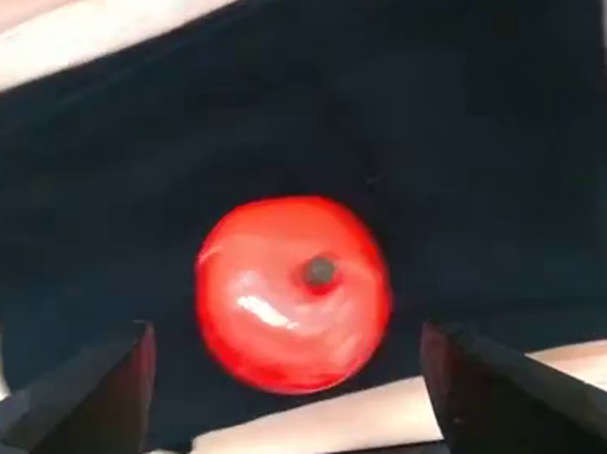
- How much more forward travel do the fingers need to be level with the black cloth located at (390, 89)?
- That'd be 56 mm.
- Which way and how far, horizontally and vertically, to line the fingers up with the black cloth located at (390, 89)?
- 30 mm to the right and 47 mm up should do it.
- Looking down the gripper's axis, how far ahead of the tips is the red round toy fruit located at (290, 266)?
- Roughly 36 mm ahead of the tips.
